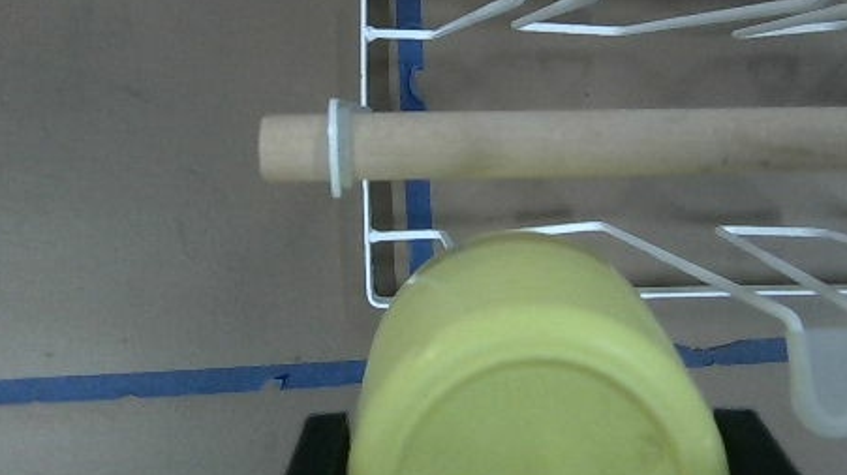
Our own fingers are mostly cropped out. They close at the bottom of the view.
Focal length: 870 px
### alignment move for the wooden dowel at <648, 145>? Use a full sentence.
Depth aside, aligning with the wooden dowel at <648, 145> needs a move of 2.5 centimetres right and 5.4 centimetres up.

